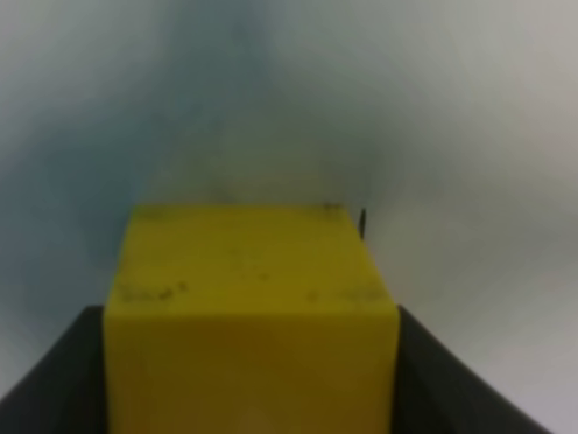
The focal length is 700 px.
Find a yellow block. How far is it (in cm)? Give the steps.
Location: (253, 317)
Edges: (104, 320), (397, 320)
Apparent span = 397 - 104 = 293 px
Physical span ~ 4.0 cm
Distance = focal length * physical span / apparent span = 700 * 4.0 / 293 = 9.6 cm
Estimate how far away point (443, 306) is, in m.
0.14
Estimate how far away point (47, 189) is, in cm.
13.0
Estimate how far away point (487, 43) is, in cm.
12.3
